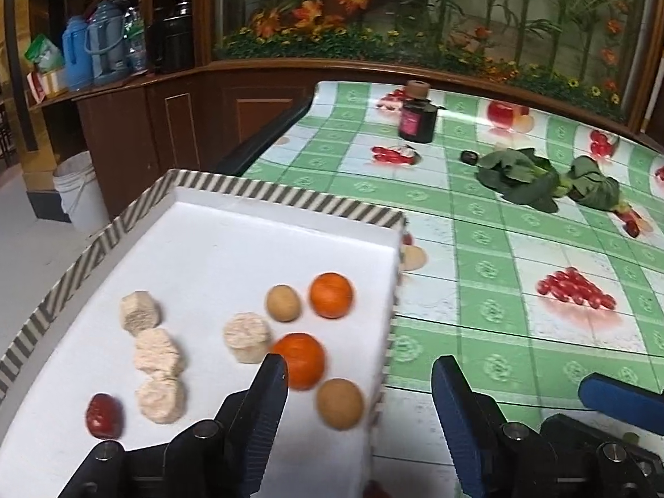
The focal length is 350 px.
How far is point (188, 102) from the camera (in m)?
1.164
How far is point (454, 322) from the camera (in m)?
0.255
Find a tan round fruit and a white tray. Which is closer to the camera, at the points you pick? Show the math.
Tan round fruit: at (339, 398), depth ≈ 17.7 cm
White tray: at (206, 241), depth ≈ 28.0 cm
Comparison: 17.7 < 28.0
Closer: tan round fruit
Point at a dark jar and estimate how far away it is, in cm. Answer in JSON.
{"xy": [418, 112], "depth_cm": 47.4}
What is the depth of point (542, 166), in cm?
42.2
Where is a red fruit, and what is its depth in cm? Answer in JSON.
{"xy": [105, 413], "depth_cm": 14.7}
